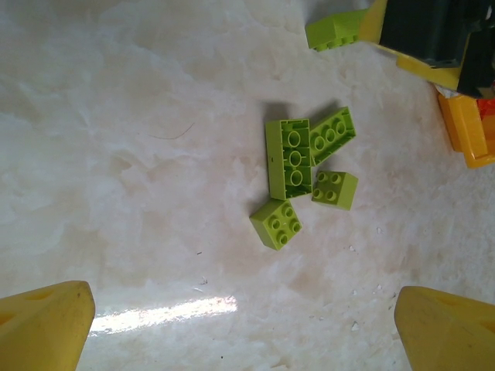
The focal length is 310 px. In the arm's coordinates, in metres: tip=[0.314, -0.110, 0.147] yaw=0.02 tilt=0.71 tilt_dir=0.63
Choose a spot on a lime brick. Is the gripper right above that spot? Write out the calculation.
Lime brick: pixel (275, 222)
Where the gripper would land: (130, 226)
Offset right in the image ~ 0.108 m
Offset up in the image ~ -0.004 m
Image right, in the arm's axes = (cos(yaw), sin(yaw)) = (cos(0.02), sin(0.02)) = (1.000, 0.020)
Image up, in the arm's axes = (-sin(yaw), cos(yaw)) = (-0.020, 1.000)
Move = offset right * image right + offset up * image up = 0.108 * (1.000, 0.020) + (-0.004) * (-0.020, 1.000) = (0.108, -0.002) m
Target = tip + move = (0.314, -0.110) + (0.108, -0.002) = (0.422, -0.112) m
Distance to move = sqrt(0.108**2 + (-0.002)**2) = 0.108 m
Lined up (within 0.02 m)? 0.108 >= 0.02, so no
